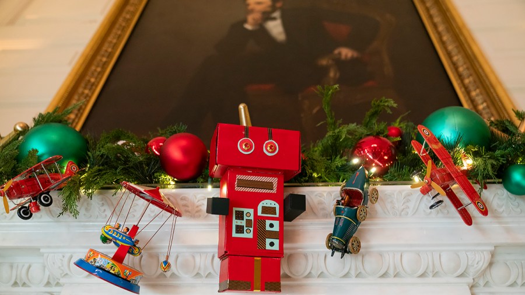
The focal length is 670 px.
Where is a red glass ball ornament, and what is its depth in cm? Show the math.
Position in the image: (183, 156)
Opposite edges: (167, 139), (200, 174)
Size in the image = √((200 − 167)² + (174 − 139)²) = 48 px
True size ≈ 10.2 cm
Distance from the camera = focal length × true size ÷ size in the image = 670 × 10.2 ÷ 48 = 142.4 cm
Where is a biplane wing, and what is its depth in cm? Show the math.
Position in the image: (454, 169)
Opposite edges: (420, 125), (486, 215)
Size in the image = √((486 − 420)² + (215 − 125)²) = 112 px
True size ≈ 22.2 cm
Distance from the camera = focal length × true size ÷ size in the image = 670 × 22.2 ÷ 112 = 132.8 cm
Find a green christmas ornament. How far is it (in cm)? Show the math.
Position in the image: (458, 126)
Opposite edges: (423, 120), (490, 132)
Size in the image = √((490 − 423)² + (132 − 120)²) = 68 px
True size ≈ 14.8 cm
Distance from the camera = focal length × true size ÷ size in the image = 670 × 14.8 ÷ 68 = 145.8 cm
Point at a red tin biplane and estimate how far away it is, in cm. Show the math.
Position in the image: (445, 177)
Opposite edges: (417, 126), (471, 224)
Size in the image = √((471 − 417)² + (224 − 126)²) = 112 px
True size ≈ 22.3 cm
Distance from the camera = focal length × true size ÷ size in the image = 670 × 22.3 ÷ 112 = 133.4 cm
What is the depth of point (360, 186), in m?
1.301
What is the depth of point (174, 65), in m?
1.947
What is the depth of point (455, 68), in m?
1.863
